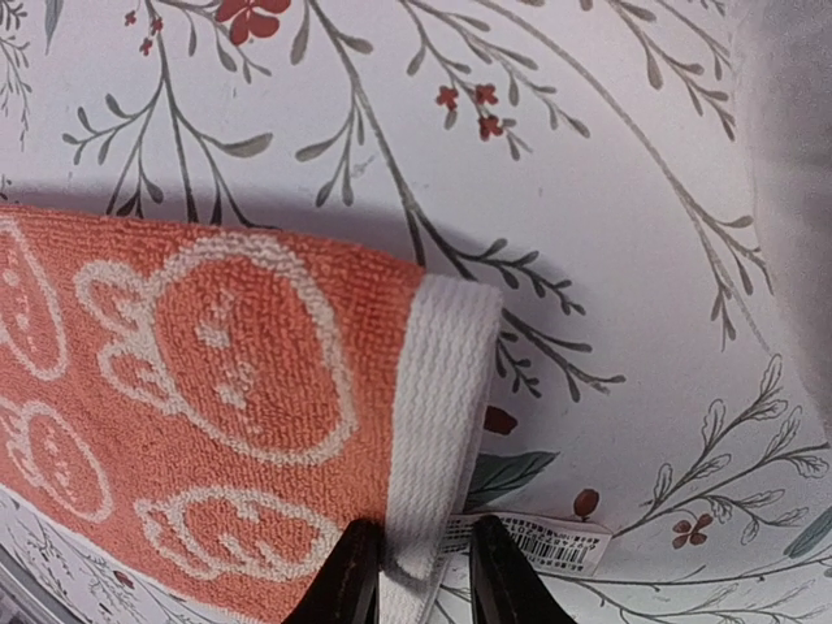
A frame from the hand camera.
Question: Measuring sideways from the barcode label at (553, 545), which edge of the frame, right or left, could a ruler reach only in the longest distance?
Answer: Left.

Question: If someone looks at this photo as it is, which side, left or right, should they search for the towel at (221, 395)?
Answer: Left.

